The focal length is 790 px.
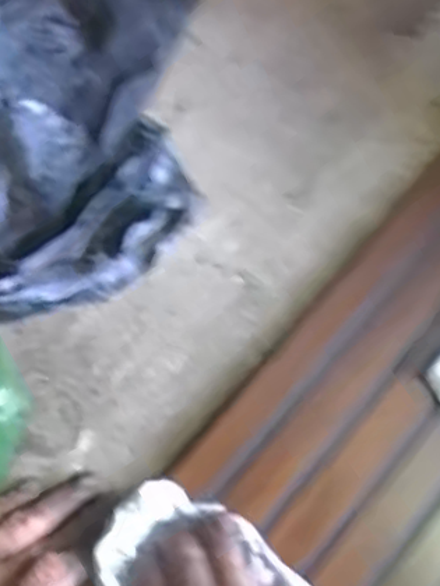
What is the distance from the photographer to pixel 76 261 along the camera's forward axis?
1.489 ft

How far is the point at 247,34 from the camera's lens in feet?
1.780

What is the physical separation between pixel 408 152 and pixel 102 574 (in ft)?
1.063

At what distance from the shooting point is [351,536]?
0.440m

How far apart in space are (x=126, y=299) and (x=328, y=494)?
164 millimetres

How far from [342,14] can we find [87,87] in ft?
0.597

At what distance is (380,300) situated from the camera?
48.4 centimetres

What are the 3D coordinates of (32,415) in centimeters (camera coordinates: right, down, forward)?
(-10.9, 7.1, 45.0)

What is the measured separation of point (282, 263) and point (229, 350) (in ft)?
0.218

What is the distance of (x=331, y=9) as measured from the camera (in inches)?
21.98

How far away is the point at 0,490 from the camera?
17.03 inches

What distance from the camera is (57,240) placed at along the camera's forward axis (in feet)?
1.472

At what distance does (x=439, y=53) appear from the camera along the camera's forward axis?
0.553 m

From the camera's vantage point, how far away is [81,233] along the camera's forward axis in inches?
17.89

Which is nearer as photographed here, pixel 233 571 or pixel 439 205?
pixel 233 571

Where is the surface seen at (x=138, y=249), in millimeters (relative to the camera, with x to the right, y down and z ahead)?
(-49, -26, 479)

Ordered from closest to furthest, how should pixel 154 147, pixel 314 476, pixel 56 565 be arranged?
pixel 56 565
pixel 314 476
pixel 154 147

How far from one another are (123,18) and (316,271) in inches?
7.63

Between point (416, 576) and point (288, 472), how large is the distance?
8.9 cm

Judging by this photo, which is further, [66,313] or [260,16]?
[260,16]

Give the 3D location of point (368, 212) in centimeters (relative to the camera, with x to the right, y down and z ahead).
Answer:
(9.1, -4.9, 50.9)

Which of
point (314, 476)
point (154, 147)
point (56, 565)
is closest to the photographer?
point (56, 565)

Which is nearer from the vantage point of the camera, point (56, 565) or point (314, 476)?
point (56, 565)
